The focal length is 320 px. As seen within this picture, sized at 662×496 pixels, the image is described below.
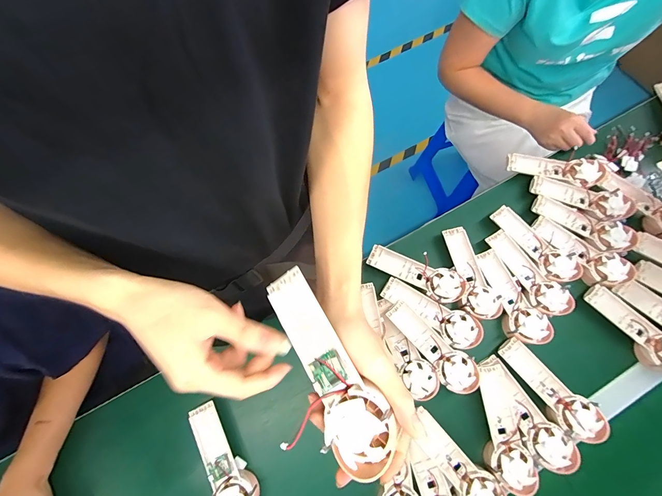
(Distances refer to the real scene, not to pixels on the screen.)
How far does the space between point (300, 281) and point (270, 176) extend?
3.83 inches

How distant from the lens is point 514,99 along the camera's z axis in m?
0.70

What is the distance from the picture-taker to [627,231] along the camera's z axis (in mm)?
594

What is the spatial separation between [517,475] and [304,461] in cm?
33.0

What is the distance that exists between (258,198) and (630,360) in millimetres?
708

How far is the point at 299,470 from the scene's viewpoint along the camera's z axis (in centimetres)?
54.2

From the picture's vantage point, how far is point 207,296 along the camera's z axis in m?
0.26

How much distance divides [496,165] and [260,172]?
2.736 feet

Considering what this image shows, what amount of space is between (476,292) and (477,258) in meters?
0.07

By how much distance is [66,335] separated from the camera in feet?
1.64

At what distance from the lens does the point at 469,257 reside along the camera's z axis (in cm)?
60.1

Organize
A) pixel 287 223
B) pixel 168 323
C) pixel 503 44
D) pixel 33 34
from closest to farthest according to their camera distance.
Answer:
pixel 33 34 < pixel 168 323 < pixel 287 223 < pixel 503 44

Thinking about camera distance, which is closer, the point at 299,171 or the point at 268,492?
the point at 299,171

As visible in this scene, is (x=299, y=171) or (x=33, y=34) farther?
(x=299, y=171)

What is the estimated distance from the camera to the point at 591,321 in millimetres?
577

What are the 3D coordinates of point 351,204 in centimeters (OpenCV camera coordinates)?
(2.1, -4.5, 32.9)

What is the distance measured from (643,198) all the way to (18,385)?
119.3 centimetres

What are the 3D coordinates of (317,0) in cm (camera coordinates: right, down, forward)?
(-0.8, -14.9, 19.2)

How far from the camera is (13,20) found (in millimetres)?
134

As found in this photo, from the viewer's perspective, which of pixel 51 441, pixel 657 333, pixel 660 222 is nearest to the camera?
pixel 51 441

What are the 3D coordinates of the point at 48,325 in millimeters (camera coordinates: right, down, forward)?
(-419, 115, 475)

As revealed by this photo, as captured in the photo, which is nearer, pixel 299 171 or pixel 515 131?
pixel 299 171

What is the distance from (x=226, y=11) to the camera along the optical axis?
16.9 centimetres
